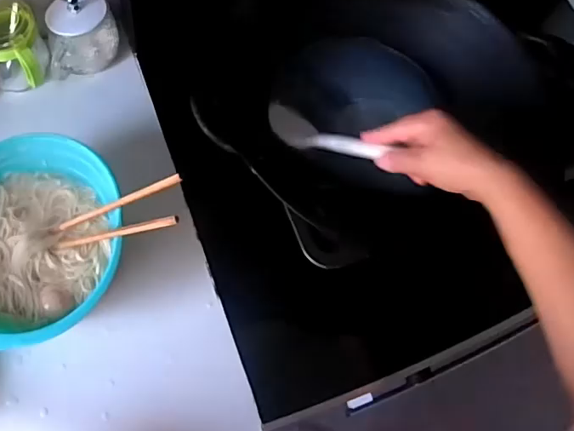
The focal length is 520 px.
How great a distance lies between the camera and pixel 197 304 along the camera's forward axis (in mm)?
573

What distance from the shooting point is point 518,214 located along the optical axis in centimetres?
40.2

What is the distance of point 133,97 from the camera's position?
2.139 feet

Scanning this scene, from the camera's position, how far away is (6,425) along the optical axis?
0.472 m

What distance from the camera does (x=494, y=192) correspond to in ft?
1.380

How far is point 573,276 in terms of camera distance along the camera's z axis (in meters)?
0.357

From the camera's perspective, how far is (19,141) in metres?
0.519
